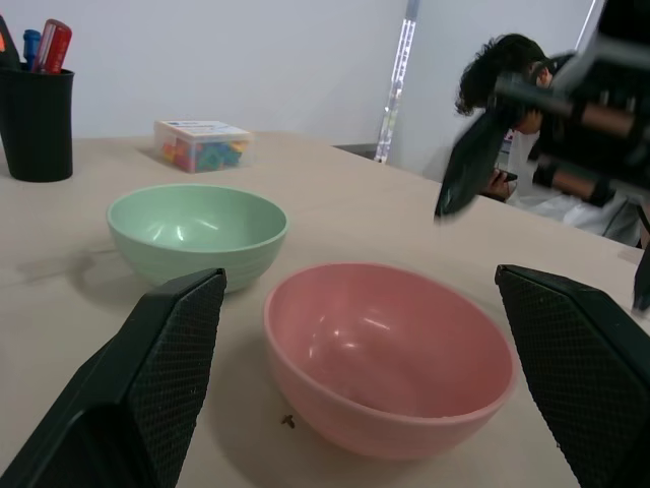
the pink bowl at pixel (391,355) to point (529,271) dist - 18.7cm
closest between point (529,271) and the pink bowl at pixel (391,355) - Point (529,271)
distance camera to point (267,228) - 34.3cm
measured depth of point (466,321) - 25.2cm
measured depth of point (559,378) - 7.7cm
